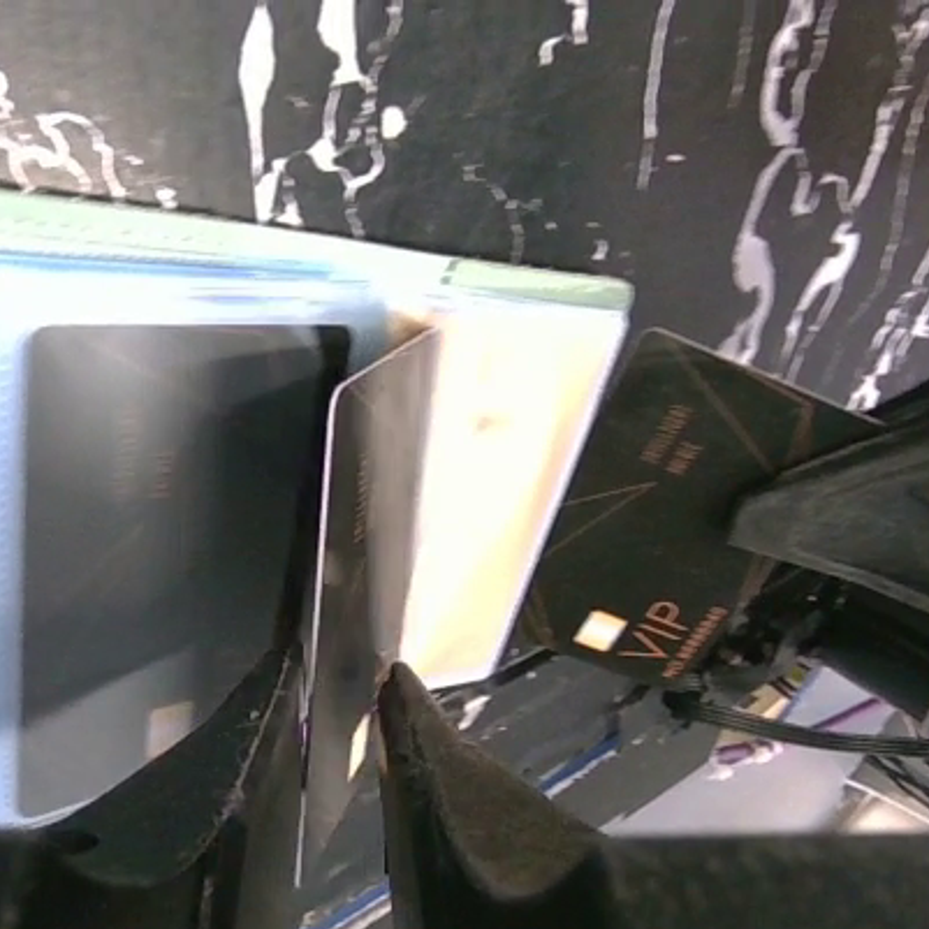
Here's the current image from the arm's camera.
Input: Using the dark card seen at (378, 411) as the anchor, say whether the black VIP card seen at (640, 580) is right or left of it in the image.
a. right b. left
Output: a.
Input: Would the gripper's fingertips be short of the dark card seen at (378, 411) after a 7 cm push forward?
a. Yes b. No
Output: b.
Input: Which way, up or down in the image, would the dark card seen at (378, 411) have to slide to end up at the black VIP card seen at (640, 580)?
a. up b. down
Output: b.
